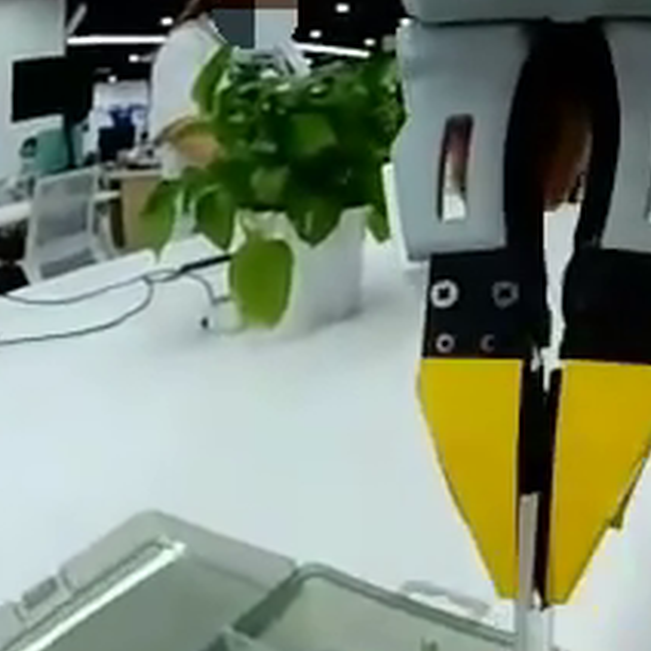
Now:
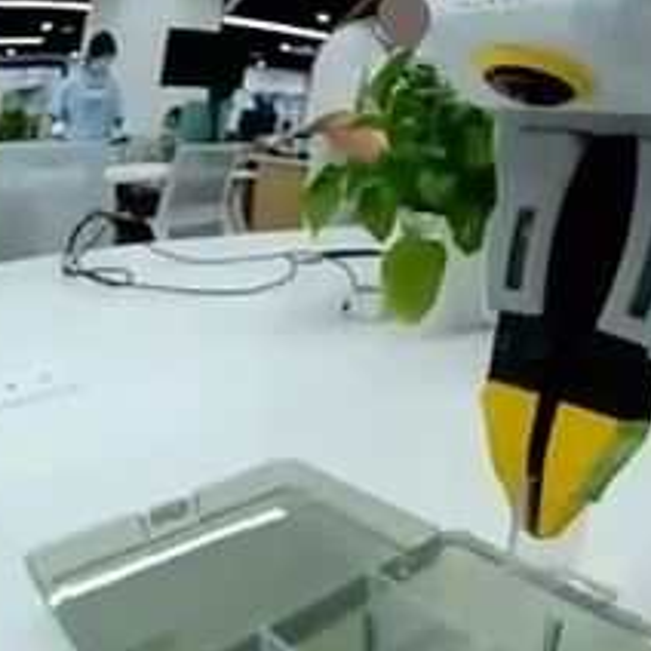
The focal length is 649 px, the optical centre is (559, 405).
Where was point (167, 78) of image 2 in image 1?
[17, 112]
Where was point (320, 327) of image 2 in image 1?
[182, 349]
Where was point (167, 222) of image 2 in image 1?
[37, 261]
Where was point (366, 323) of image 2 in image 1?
[226, 337]
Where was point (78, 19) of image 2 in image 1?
out of view
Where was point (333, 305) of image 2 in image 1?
[192, 323]
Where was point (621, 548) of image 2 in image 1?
hidden
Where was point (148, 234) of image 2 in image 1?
[20, 279]
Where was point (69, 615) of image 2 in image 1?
out of view
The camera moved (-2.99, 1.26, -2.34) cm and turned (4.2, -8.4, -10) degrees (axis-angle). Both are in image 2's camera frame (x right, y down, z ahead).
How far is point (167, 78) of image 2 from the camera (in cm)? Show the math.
Match in image 1: (17, 112)
Lens distortion: too large to triangulate
Depth by eye ≈ 300.6 cm
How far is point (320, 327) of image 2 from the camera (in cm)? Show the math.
Match in image 1: (182, 349)
Lens distortion: too large to triangulate
Depth by eye ≈ 66.6 cm
